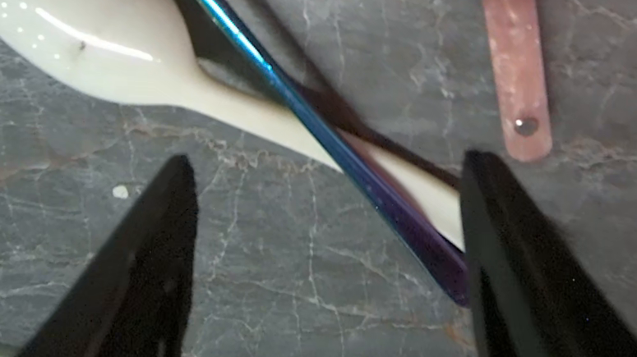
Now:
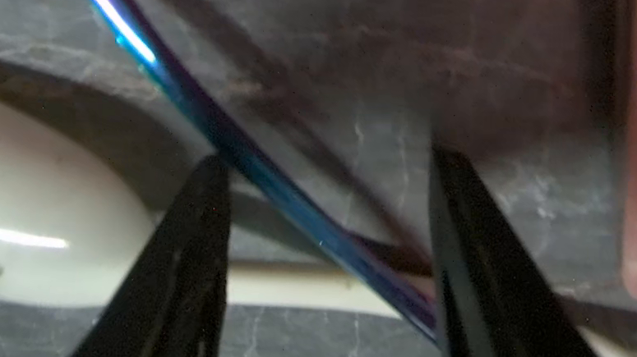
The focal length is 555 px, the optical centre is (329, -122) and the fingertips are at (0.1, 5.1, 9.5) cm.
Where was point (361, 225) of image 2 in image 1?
[313, 94]
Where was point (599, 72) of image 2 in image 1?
out of view
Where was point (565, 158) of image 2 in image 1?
[455, 43]
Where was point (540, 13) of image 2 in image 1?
out of view
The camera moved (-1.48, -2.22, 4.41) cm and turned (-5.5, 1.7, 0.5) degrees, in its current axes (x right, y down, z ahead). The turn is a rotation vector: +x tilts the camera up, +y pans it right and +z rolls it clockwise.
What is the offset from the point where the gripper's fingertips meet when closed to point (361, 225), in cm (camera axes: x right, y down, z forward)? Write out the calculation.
Same point in image 1: (313, 94)
Lens distortion: small
Corrected for the turn = (313, 94) rotated by (5.5, -1.7, -0.5) degrees = (299, 35)
Parallax in y = 35 - 225 = -190 px
Pixels from centre = 35 - (-122) = 157 px
Depth = (focal length * move down - pixels from centre * move ahead) / parallax = (555 * (-2.22) - 157 * 4.41) / (-190) = (-1232.1 - 692.37) / (-190) = -1924.47 / (-190) = 10.1 cm
Right of the camera: about 0.6 cm
Down from the camera: about 5.9 cm
From the fingertips = (right, down, depth) - fingertips = (0.6, 5.9, 10.1) - (0.1, 5.1, 9.5) = (0.5, 0.8, 0.6) cm
Between the fingers? maybe
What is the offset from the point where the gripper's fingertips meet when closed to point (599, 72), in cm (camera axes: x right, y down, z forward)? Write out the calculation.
Same point in image 1: out of view, so can't triangulate
Estimated depth: about 9.1 cm
Right of the camera: about 4.4 cm
Down from the camera: about 3.0 cm
From the fingertips = (right, down, depth) - fingertips = (4.4, 3.0, 9.1) - (0.1, 5.1, 9.5) = (4.3, -2.1, -0.4) cm
Between the fingers? no
